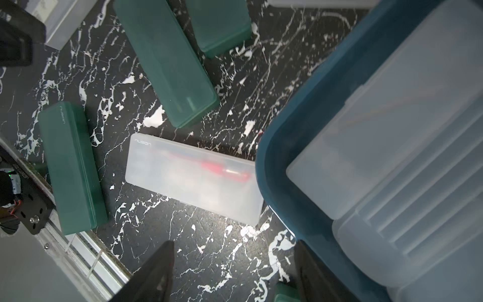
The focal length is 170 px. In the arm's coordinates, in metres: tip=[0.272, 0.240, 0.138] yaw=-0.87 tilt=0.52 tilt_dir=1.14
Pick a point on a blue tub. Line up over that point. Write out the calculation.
Blue tub: at (363, 51)
Spot straight below the gripper: (257, 198)
Offset right in the picture ~ 0.091 m
Offset up in the picture ~ 0.128 m
Picture right, in the arm's axes = (cos(yaw), sin(yaw)) = (cos(-0.87), sin(-0.87)) = (0.645, -0.764)
Picture up, in the arm's axes = (-sin(yaw), cos(yaw)) = (0.764, 0.645)
Move = offset right * picture right + offset up * picture up = 0.091 * (0.645, -0.764) + 0.128 * (0.764, 0.645) = (0.156, 0.013) m
Goal = tip + move = (0.272, 0.240) + (0.156, 0.013) = (0.428, 0.253) m
Length of the move = sqrt(0.156**2 + 0.013**2) = 0.157 m
Lined up to begin with (within 0.02 m)? 0.157 >= 0.02, so no
